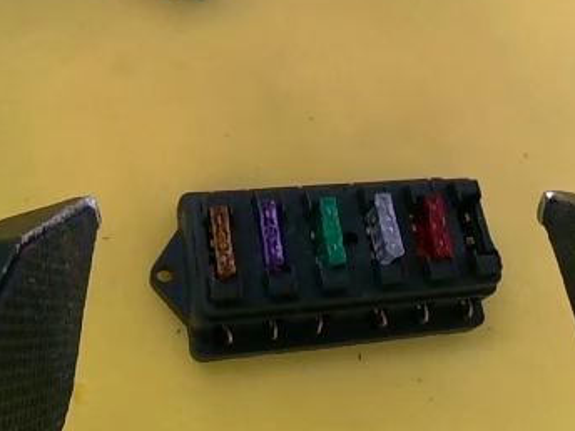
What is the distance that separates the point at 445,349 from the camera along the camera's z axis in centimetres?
22.1

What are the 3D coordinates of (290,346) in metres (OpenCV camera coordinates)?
(0.001, 0.037, 0.194)

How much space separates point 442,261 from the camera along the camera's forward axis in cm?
19.2

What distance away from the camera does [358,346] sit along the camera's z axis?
8.49 inches

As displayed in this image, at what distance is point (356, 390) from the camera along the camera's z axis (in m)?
0.210

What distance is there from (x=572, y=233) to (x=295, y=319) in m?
0.105

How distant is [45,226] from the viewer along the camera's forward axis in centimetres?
8.3

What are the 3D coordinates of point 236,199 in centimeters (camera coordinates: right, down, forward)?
(-1.5, -0.5, 19.2)

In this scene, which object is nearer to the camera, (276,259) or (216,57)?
(276,259)

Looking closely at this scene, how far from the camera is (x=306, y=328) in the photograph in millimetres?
196

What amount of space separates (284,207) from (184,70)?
7.3 centimetres

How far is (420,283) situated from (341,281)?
2.5cm

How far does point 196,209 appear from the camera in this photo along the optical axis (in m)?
0.191

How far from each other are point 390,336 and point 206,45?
0.395ft

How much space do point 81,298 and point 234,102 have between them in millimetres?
146

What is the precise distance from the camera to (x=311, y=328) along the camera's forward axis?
0.639 ft

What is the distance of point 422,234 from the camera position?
196 mm

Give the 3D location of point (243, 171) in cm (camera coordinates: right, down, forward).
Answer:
(-1.5, -1.5, 22.6)

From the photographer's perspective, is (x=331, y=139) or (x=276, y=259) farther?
(x=331, y=139)

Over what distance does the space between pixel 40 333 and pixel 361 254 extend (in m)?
0.124
